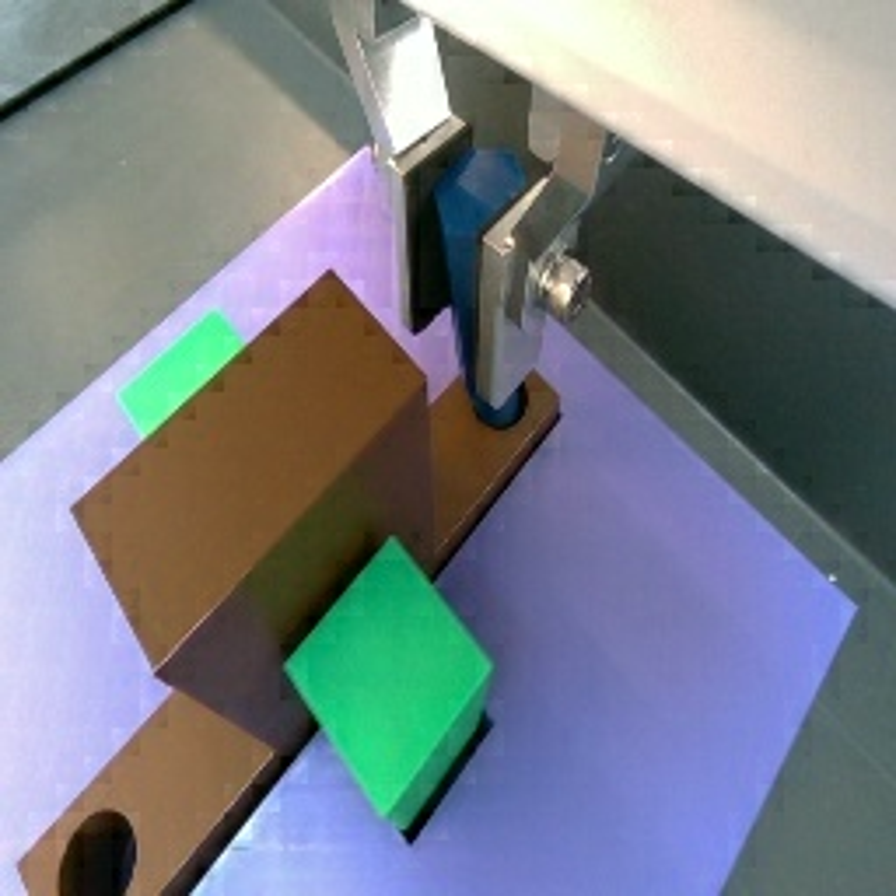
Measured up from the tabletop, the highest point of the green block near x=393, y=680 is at 4.3 in.
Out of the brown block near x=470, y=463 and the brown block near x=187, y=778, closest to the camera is the brown block near x=187, y=778.
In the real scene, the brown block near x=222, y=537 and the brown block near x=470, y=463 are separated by 3.8 in, point to point.
